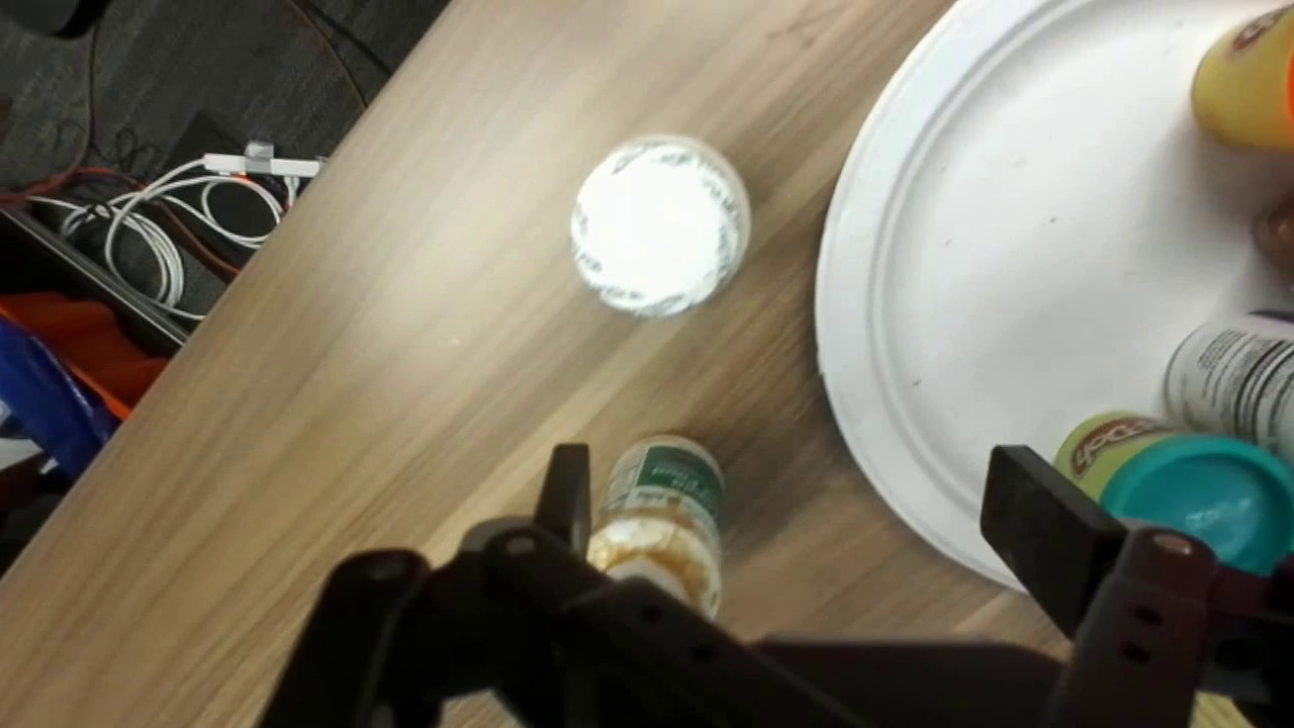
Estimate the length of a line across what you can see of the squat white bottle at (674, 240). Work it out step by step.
Physical span ≈ 4.0 cm
Edges: (598, 164), (721, 287)
Span in the image = √((721 − 598)² + (287 − 164)²) = 174 px
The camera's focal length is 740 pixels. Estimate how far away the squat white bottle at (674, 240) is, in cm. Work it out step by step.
Distance from the camera = focal length × physical span / span in the image = 740 × 4.0 / 174 = 17.0 cm
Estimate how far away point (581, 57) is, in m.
0.242
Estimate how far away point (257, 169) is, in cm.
132.5
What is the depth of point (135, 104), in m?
1.350
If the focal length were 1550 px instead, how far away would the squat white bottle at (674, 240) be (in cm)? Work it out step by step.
Distance from the camera = focal length × physical span / span in the image = 1550 × 4.0 / 174 = 35.6 cm
